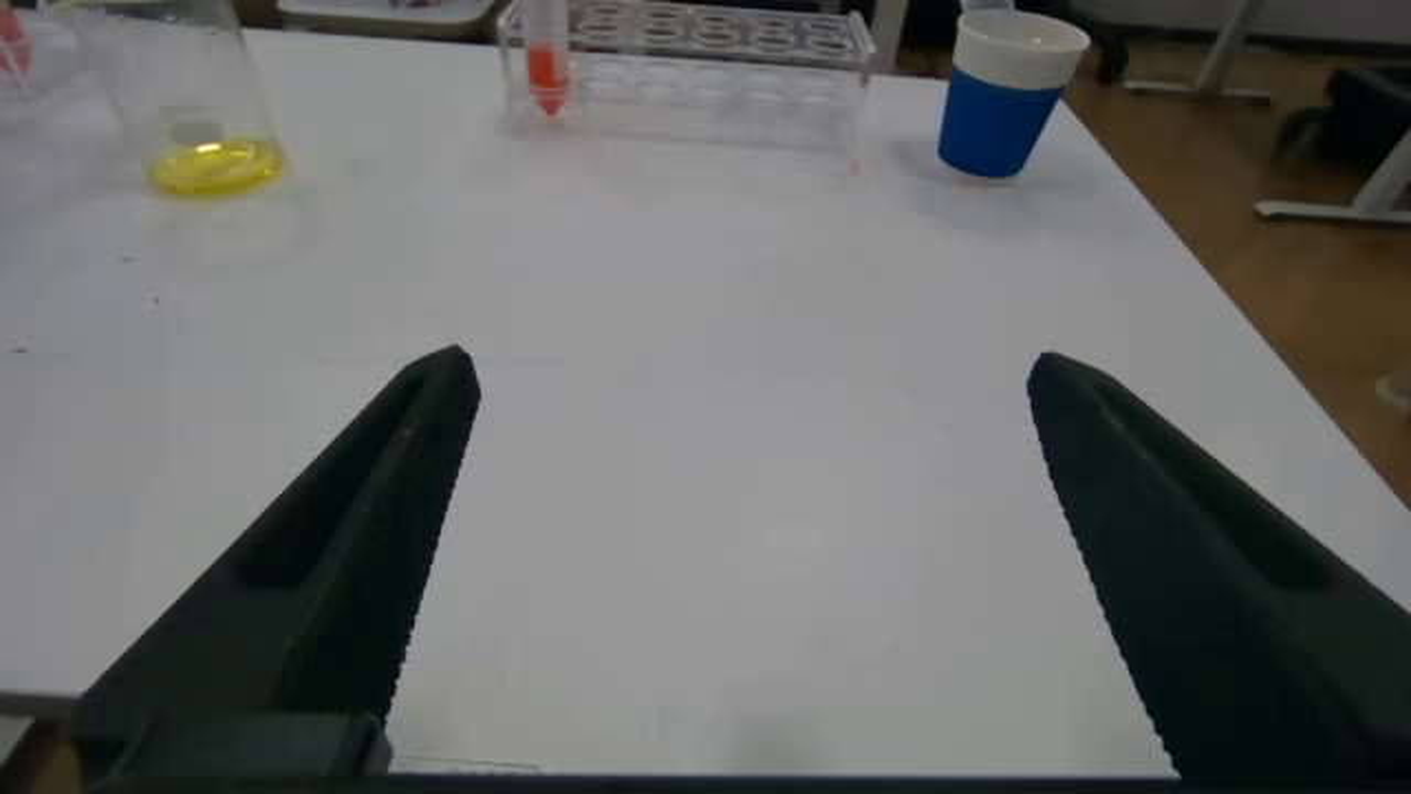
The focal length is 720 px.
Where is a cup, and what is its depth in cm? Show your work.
Pixel: (1021, 47)
Endpoints: (950, 85), (1055, 103)
Apparent span = √((1055 − 950)² + (103 − 85)²) = 107 px
Actual span ≈ 6.4 cm
Depth = focal length × actual span ÷ apparent span = 720 × 6.4 ÷ 107 = 43.1 cm
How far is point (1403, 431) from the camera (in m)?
1.412
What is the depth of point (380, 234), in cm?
40.3
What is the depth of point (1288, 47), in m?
3.232
